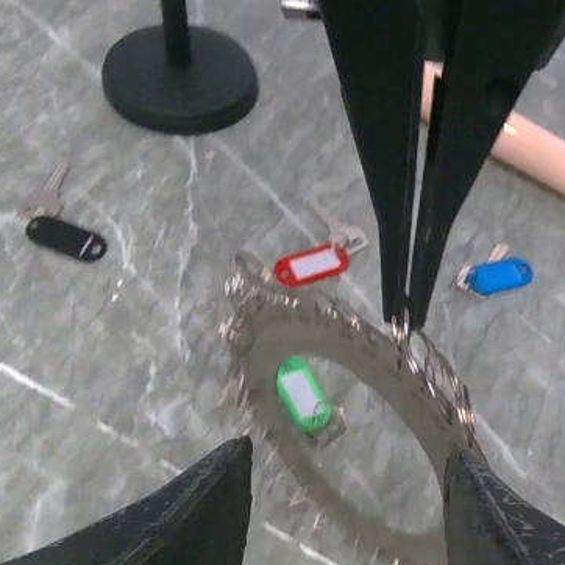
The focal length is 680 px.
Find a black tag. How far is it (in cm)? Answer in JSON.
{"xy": [52, 233], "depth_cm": 40.7}
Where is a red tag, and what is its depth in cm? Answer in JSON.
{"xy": [314, 264], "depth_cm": 42.5}
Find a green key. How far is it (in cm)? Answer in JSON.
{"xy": [305, 398], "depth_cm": 37.5}
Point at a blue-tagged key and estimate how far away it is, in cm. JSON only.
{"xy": [501, 273], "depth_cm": 44.1}
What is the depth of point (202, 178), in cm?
45.3
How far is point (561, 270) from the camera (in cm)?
45.8
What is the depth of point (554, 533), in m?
0.096
